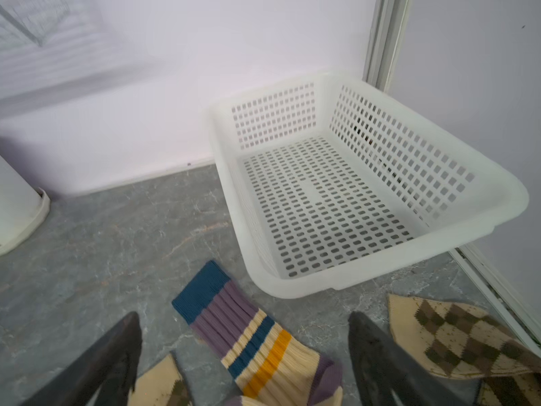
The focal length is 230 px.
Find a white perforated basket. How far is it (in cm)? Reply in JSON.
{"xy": [355, 190], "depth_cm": 37.0}
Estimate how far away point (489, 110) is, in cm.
28.2
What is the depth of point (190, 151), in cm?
47.7
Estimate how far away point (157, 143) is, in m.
0.457
